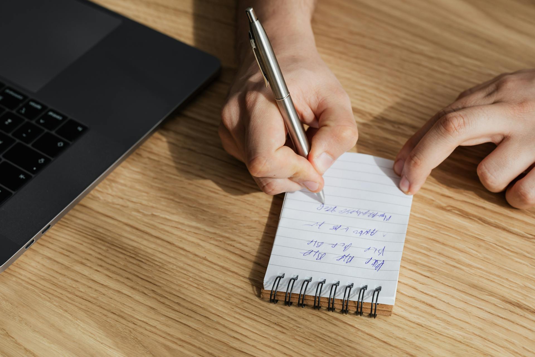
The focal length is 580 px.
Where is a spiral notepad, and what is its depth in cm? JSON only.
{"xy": [342, 241], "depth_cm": 36.3}
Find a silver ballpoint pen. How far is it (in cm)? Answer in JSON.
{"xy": [277, 86], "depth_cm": 34.4}
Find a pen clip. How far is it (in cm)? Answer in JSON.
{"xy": [258, 58], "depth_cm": 34.3}
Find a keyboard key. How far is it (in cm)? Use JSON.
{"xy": [26, 158], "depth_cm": 37.6}
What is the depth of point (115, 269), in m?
0.362
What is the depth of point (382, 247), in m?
0.360
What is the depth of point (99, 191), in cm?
39.4
